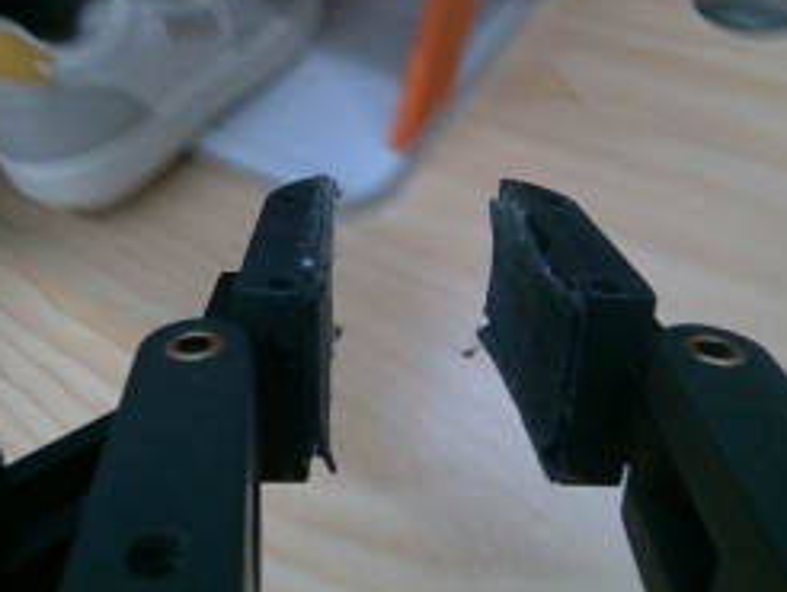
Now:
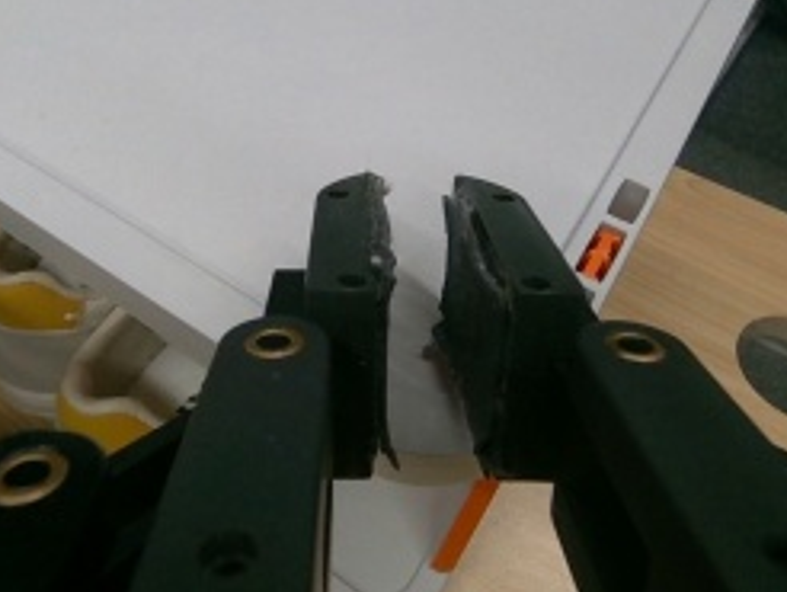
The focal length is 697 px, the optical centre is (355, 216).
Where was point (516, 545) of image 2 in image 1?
[471, 148]
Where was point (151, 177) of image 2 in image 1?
out of view
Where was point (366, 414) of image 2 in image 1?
on the gripper
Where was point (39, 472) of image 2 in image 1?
on the gripper
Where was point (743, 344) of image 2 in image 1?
out of view
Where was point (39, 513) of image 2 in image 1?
on the gripper
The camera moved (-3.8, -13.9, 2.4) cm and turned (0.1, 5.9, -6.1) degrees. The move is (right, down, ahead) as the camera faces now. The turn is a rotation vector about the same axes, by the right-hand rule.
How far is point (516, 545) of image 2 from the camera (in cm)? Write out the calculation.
In image 1: (471, 148)
Lens distortion: small
Corrected for the turn = (471, 148) rotated by (-0.1, -5.9, 6.1) degrees = (405, 159)
Shift in y = 159 - 545 = -386 px
Pixels from centre = 159 - 216 = -57 px
Depth = (focal length * move down - pixels from centre * move ahead) / shift = (697 * (-13.9) - (-57) * 2.4) / (-386) = (-9688.3 - (-136.8)) / (-386) = -9551.5 / (-386) = 24.7 cm
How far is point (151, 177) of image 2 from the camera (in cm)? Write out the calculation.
In image 1: out of view, so can't triangulate
Estimated depth ≈ 13.0 cm
